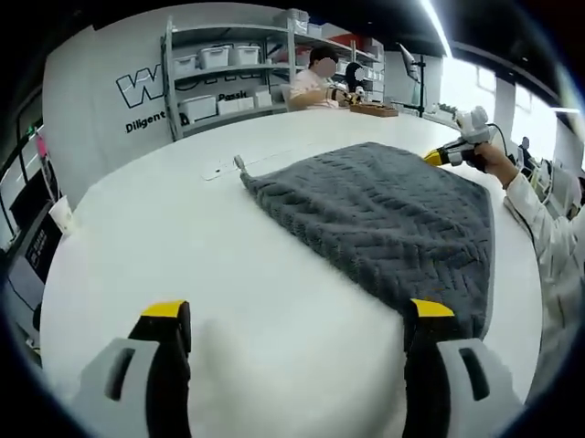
Say whether the spot at x=381, y=70 is located less than 8 m from the camera that shot this.
Answer: Yes.
Tell me the distance from the camera to the spot at x=206, y=140. Tell me briefly.
Answer: The camera is 0.610 m from the spot at x=206, y=140.
How far is the spot at x=350, y=338 from the spot at x=381, y=70? Tell me briefly.
Answer: Around 5.393 m.
How far is the spot at x=392, y=76 from where the picture was taken? Tell me briefly.
Answer: Depth: 3.608 m.
